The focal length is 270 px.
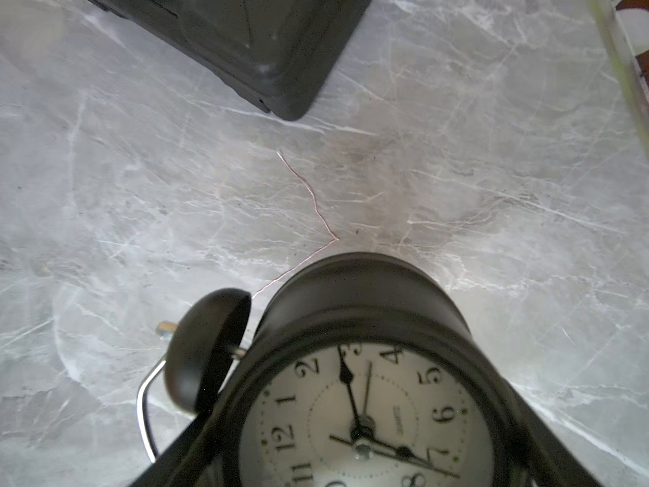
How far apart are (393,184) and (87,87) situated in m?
0.264

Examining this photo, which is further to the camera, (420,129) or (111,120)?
(111,120)

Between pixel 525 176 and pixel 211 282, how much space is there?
0.811 feet

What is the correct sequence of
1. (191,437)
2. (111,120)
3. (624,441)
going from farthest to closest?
1. (111,120)
2. (624,441)
3. (191,437)

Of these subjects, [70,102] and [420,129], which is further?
[70,102]

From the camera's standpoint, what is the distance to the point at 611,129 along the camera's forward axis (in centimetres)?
17.8

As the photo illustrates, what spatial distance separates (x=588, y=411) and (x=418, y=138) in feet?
0.707

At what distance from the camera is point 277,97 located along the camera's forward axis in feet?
0.567

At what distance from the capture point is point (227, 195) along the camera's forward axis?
0.732ft

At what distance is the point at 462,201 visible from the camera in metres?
0.194

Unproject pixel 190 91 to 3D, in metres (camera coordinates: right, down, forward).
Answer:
(-0.107, -0.114, 0.231)

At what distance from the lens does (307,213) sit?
21.2 cm

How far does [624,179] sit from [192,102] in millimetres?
328

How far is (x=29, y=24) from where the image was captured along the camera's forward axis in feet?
0.843

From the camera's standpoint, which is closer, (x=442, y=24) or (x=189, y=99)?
(x=442, y=24)

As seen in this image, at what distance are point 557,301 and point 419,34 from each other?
209 mm

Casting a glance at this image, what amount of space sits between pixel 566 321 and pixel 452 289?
8.1 centimetres

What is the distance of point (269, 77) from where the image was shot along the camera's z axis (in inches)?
6.27

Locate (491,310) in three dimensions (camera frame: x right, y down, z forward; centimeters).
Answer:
(12.0, 4.5, 18.8)

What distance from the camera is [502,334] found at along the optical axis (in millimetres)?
186

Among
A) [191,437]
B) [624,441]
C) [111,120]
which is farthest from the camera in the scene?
[111,120]

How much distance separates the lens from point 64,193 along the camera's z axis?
246mm

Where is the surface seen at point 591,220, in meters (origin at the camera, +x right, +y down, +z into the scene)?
(0.190, -0.015, 0.178)
